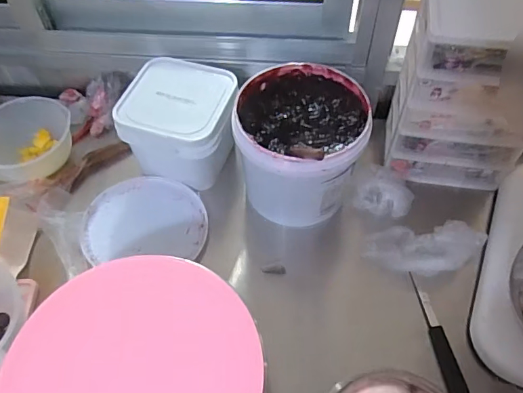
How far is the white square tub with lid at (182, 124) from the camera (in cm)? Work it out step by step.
Endpoints: (174, 58), (175, 180)
Actual size ≈ 20.8 cm
Size in pixels = √((175 - 174)² + (180 - 58)²) = 122 px
Focal length ≈ 460 px
Depth = focal length × actual size / size in pixels = 460 × 20.8 / 122 = 78.4 cm
